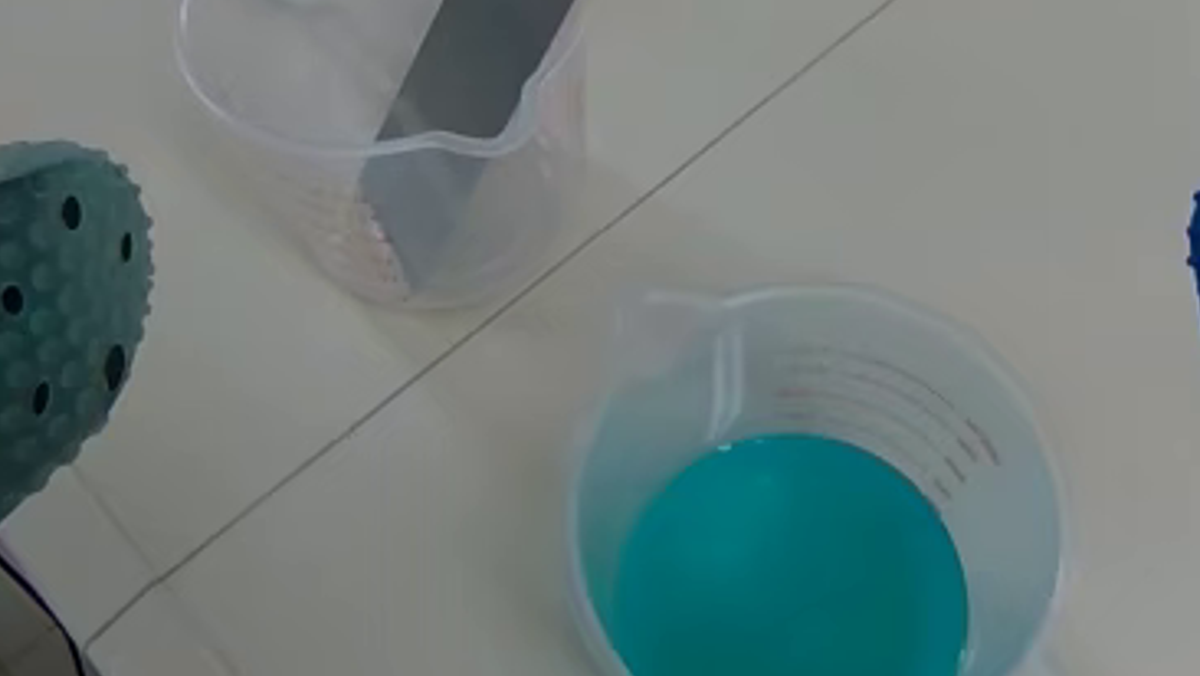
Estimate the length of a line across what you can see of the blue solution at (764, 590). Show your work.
Actual size ≈ 7.9 cm
Edges: (623, 550), (961, 647)
Apparent size = √((961 − 623)² + (647 − 550)²) = 352 px
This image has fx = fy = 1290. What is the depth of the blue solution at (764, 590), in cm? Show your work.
Depth = focal length × actual size / apparent size = 1290 × 7.9 / 352 = 29.0 cm
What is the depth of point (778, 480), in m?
0.30
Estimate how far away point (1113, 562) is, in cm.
32.1
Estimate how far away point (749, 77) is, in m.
0.40
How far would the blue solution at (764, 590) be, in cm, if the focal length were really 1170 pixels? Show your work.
Depth = focal length × actual size / apparent size = 1170 × 7.9 / 352 = 26.3 cm
